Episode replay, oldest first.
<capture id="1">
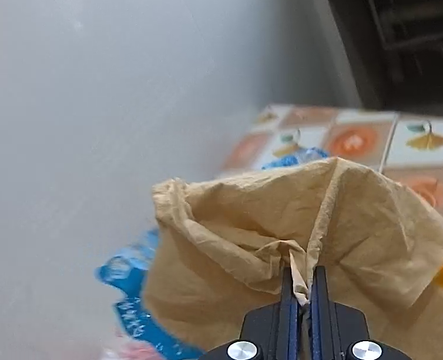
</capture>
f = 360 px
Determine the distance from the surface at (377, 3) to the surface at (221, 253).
53.0 inches
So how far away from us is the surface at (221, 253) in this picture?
5.4 inches
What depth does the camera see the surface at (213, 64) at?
23.2 inches
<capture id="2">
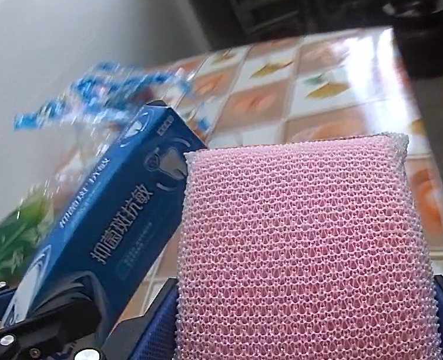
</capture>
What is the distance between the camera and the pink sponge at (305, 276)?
3.8 inches
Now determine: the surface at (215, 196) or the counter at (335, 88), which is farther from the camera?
the counter at (335, 88)
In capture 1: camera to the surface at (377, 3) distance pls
45.1 inches
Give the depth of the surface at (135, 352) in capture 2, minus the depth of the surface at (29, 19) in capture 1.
-10.3 inches
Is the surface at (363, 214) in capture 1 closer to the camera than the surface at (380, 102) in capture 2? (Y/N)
Y
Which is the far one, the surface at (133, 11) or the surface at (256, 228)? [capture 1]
the surface at (133, 11)
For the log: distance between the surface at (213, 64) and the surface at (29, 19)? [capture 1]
12.8 inches
